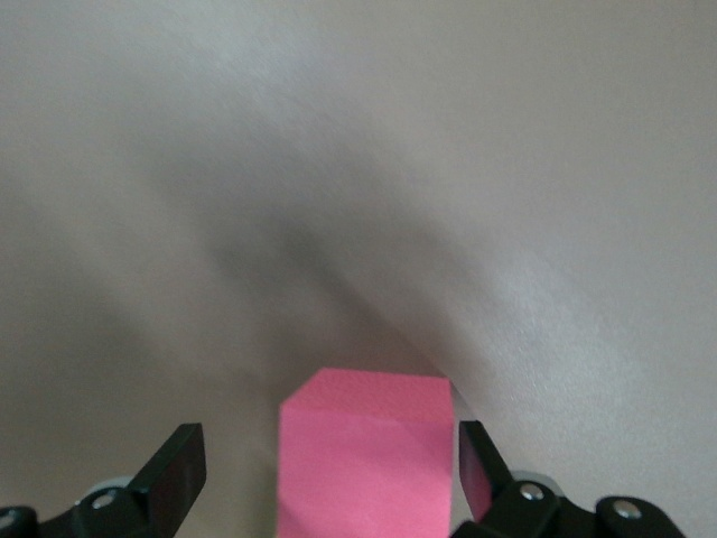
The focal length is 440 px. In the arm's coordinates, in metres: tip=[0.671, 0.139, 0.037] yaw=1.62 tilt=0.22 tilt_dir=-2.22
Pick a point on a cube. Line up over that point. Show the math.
Cube: pixel (364, 460)
Where the gripper would land: (332, 428)
Error right in the image ≈ 0.015 m
Error up in the image ≈ -0.005 m
Image right, in the arm's axes = (cos(yaw), sin(yaw)) = (cos(1.62), sin(1.62)) = (-0.049, 0.999)
Image up, in the arm's axes = (-sin(yaw), cos(yaw)) = (-0.999, -0.049)
Move = error right · image right + error up · image up = 0.015 · (-0.049, 0.999) + (-0.005) · (-0.999, -0.049) = (0.004, 0.015) m
Goal = tip + move = (0.671, 0.139) + (0.004, 0.015) = (0.675, 0.154) m
Distance to move = √(0.004² + 0.015²) = 0.016 m
Already lined up (within 0.02 m)? 0.016 < 0.02, so yes
